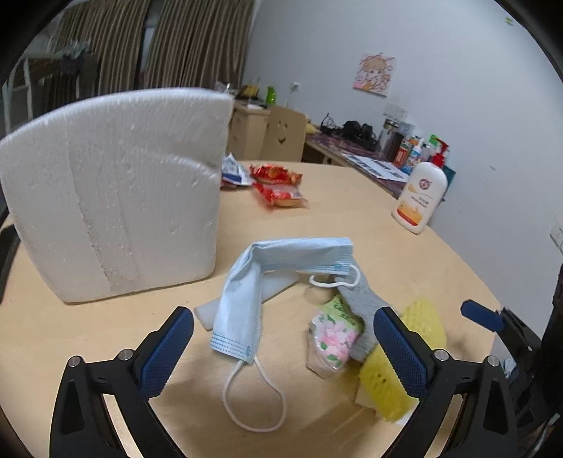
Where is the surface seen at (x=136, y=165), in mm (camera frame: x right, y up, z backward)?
(-86, 46, -99)

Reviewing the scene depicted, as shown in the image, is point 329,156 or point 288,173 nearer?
point 288,173

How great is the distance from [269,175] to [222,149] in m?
0.246

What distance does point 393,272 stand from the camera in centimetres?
27.6

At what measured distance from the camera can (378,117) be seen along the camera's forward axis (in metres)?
1.074

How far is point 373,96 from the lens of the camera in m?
1.051

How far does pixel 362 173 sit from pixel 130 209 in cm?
68.2

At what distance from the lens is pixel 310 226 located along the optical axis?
12.25 inches

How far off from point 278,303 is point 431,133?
1.189 metres

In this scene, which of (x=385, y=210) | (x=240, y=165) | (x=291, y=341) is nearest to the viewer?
(x=291, y=341)

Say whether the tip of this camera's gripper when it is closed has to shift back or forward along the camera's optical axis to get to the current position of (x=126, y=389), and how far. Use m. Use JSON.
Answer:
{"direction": "back", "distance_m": 0.087}

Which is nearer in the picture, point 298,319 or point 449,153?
point 298,319

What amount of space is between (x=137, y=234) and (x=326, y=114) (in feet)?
5.601

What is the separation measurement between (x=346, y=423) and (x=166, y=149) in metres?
0.226

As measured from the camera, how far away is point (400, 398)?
0.097 meters

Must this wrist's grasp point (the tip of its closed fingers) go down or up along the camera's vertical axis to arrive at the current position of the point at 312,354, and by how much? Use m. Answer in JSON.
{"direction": "down", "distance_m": 0.048}

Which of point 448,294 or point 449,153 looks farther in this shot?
point 449,153

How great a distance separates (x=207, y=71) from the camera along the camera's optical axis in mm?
2313

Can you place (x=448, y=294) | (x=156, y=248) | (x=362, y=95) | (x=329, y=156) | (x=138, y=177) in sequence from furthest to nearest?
(x=362, y=95) → (x=329, y=156) → (x=448, y=294) → (x=156, y=248) → (x=138, y=177)

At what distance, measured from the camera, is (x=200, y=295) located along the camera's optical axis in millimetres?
185

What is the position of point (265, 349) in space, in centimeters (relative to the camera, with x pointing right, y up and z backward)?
(-1.4, -8.4, -16.1)

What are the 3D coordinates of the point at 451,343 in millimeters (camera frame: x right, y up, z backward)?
(217, -127, -193)

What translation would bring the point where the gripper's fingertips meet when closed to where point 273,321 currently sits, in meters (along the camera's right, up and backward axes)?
(-0.008, -0.033, -0.053)

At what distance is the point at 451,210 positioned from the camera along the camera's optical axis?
2.756 ft

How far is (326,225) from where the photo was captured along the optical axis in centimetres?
32.5

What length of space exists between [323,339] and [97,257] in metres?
0.183

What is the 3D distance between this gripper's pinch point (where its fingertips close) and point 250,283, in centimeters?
4.6
